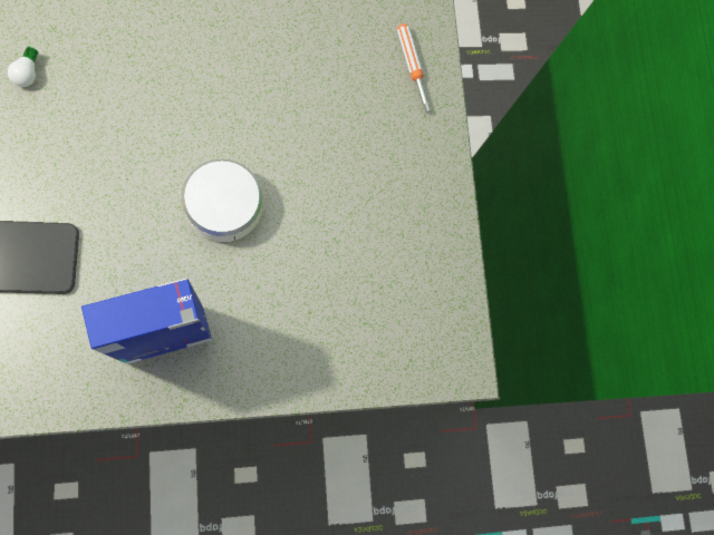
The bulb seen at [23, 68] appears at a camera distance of 79.7 cm.
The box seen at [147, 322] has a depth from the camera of 62.2 cm.
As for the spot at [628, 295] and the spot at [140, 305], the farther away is the spot at [628, 295].
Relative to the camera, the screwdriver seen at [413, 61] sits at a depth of 86.5 cm.
